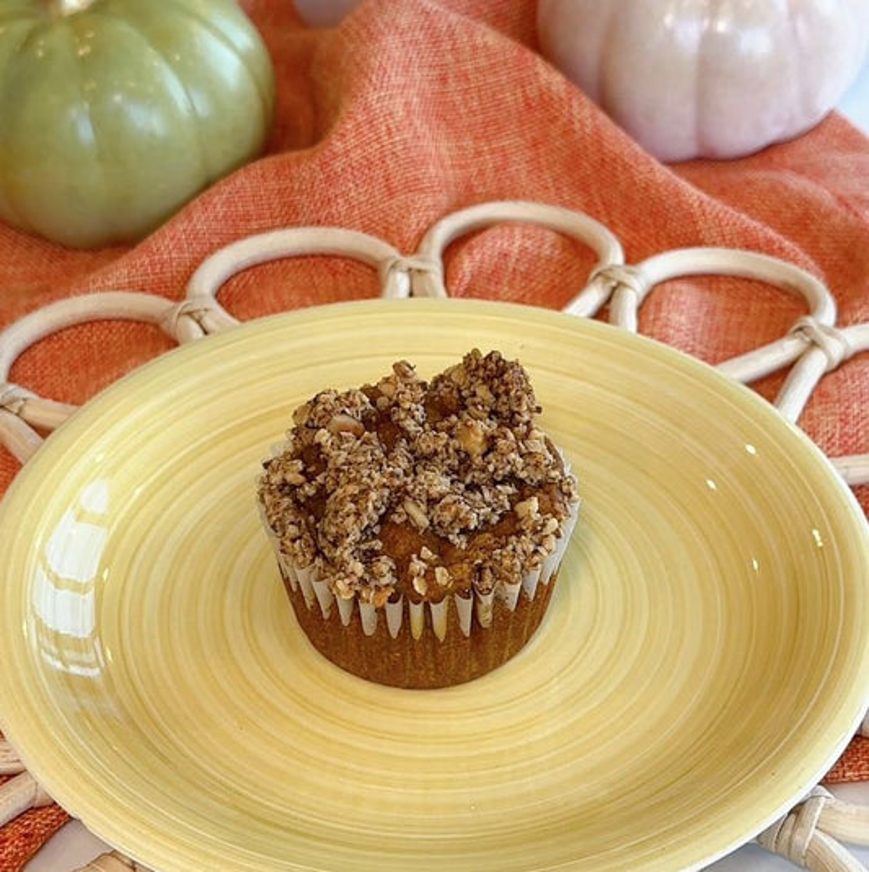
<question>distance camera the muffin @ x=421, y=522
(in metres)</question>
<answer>0.393</answer>
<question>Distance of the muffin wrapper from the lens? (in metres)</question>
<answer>0.401</answer>
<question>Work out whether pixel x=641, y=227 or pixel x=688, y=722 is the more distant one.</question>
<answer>pixel x=641, y=227</answer>
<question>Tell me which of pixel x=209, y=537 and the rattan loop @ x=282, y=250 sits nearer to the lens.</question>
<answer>pixel x=209, y=537</answer>
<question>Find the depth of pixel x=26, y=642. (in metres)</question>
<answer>0.399</answer>
